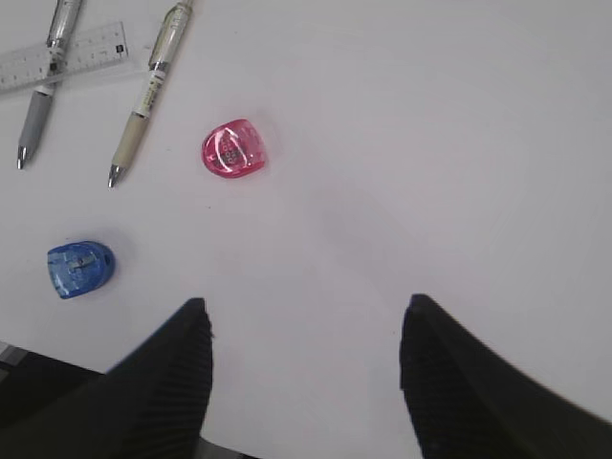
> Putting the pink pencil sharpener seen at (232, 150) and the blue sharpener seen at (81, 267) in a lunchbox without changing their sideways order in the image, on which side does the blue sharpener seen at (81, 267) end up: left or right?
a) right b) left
b
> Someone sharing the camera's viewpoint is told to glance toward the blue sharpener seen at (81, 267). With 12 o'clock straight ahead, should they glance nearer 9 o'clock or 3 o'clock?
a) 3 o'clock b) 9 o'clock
b
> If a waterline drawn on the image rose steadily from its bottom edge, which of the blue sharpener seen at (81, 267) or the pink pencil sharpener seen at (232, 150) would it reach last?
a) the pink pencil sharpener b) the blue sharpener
a
